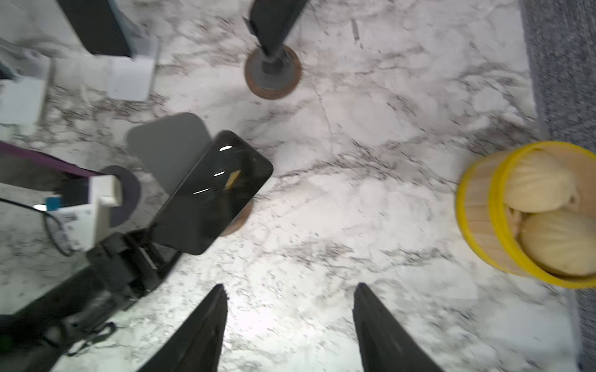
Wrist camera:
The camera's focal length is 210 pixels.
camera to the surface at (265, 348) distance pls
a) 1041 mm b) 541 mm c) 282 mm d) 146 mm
c

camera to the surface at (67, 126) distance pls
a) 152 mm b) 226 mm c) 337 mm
c

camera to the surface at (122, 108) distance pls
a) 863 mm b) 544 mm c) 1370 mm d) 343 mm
d

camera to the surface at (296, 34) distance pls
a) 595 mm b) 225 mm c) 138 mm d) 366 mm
d

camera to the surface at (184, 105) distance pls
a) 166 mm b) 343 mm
b

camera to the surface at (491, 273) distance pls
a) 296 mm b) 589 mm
a

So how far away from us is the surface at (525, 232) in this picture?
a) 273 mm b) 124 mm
a

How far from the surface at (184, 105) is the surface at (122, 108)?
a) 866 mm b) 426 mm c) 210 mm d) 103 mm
d

